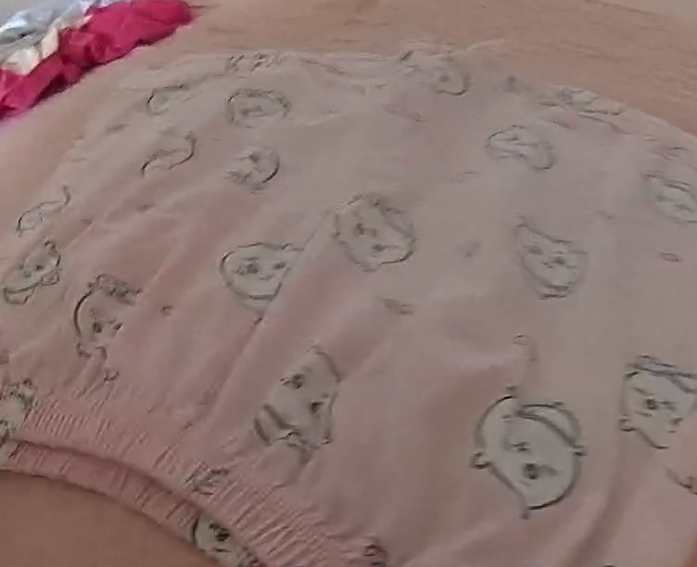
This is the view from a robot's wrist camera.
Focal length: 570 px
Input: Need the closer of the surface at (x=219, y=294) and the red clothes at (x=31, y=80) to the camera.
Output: surface at (x=219, y=294)
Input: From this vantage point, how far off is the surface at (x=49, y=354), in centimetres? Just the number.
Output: 22.0
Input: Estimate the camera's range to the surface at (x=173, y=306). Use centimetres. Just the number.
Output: 23.2
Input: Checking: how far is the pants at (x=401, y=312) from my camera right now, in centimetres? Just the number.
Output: 21.6
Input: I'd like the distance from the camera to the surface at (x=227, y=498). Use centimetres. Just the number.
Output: 16.6
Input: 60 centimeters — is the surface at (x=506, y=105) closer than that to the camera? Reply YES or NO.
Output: YES.
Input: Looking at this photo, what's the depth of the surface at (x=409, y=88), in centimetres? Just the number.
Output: 36.9
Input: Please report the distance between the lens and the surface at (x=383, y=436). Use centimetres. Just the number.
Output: 17.6
